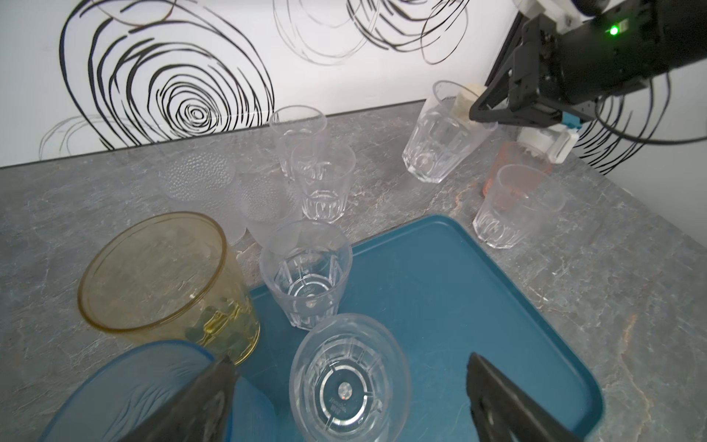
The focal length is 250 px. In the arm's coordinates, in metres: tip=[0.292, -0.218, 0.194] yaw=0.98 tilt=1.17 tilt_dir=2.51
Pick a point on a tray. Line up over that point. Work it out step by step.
Tray: pixel (428, 284)
Where the gripper would land: (330, 415)
Offset right in the picture ~ 0.120 m
Offset up in the picture ~ 0.128 m
Picture right, in the arm's axes = (cos(yaw), sin(yaw)) = (cos(0.98), sin(0.98)) = (0.557, 0.830)
Picture up, in the arm's axes = (-sin(yaw), cos(yaw)) = (-0.830, 0.557)
Move = offset right * picture right + offset up * picture up = 0.120 * (0.557, 0.830) + 0.128 * (-0.830, 0.557) = (-0.039, 0.171) m
New position = tip + move = (0.292, -0.218) + (-0.039, 0.171) = (0.253, -0.047) m
Length of the move = sqrt((-0.039)**2 + 0.171**2) = 0.175 m
Lined up to begin with (within 0.02 m)? 0.175 >= 0.02, so no
